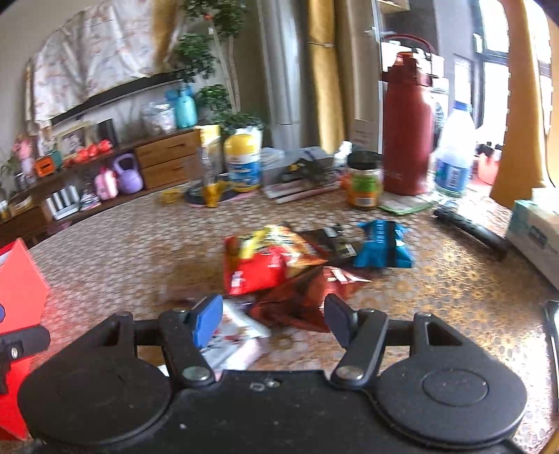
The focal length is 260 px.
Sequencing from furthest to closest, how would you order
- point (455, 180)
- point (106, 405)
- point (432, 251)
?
point (455, 180) > point (432, 251) > point (106, 405)

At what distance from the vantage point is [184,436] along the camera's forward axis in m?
0.036

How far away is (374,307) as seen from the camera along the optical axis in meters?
0.248

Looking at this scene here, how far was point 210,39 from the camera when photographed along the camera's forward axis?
123.9 cm

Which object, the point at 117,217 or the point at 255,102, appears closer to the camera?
the point at 117,217

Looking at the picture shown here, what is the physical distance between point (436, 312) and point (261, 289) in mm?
185

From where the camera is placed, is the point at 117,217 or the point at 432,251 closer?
the point at 432,251

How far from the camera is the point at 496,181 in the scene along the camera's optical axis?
0.550 m

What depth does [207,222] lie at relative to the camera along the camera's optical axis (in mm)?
430

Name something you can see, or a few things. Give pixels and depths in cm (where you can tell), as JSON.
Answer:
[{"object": "tissue box", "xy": [535, 227]}, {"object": "green-labelled jar", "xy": [364, 180], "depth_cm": 38.0}, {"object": "yellow-lidded tub", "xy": [243, 159], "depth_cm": 46.0}, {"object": "red flask", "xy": [407, 129], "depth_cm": 37.6}, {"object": "clear water bottle", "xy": [454, 154]}, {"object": "black pen", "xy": [472, 232], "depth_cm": 30.7}]

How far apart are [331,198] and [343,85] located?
48.50 inches

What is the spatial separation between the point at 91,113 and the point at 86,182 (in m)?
0.505

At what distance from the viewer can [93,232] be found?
18.04 inches

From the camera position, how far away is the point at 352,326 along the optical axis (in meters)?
0.088

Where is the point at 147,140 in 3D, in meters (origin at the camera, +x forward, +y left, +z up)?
(1.353, 0.759, 0.587)

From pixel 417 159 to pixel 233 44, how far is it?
153.0 cm

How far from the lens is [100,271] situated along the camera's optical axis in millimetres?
345

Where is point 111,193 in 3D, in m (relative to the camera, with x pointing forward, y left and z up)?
(1.435, 1.055, 0.291)
